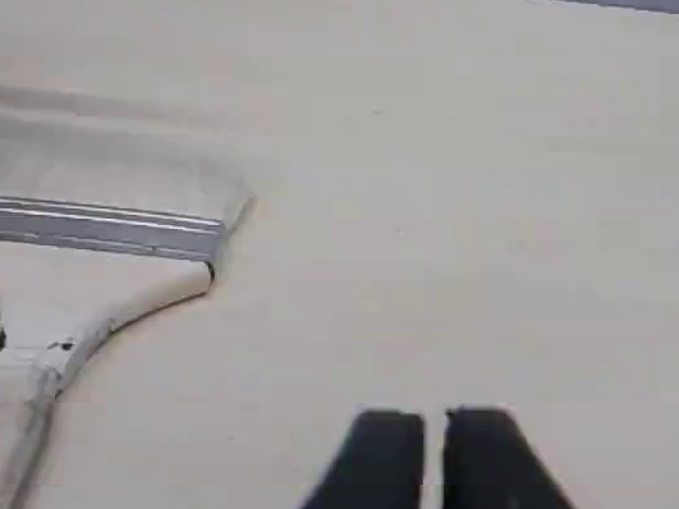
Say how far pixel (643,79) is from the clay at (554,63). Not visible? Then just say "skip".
skip
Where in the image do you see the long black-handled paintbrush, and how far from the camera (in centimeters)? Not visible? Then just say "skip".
skip
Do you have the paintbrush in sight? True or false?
true
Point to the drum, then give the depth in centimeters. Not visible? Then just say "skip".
skip
